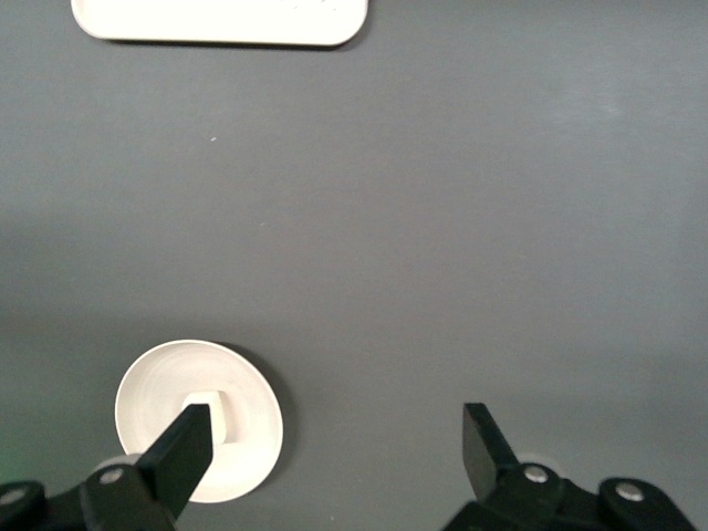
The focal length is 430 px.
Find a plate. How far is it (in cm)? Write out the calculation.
Position in the image: (249, 454)
Edges: (132, 365), (271, 469)
Apparent span = √((271 - 132)² + (469 - 365)²) = 174 px
Real span ≈ 19.8 cm
Depth = focal length · real span / apparent span = 430 · 19.8 / 174 = 48.9 cm
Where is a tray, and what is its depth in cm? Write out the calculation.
Position in the image: (221, 20)
Edges: (77, 23), (363, 23)
Apparent span = 363 - 77 = 286 px
Real span ≈ 30.4 cm
Depth = focal length · real span / apparent span = 430 · 30.4 / 286 = 45.7 cm
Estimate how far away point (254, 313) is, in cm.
48.9
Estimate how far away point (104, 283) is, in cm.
49.9
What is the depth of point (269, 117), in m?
0.454
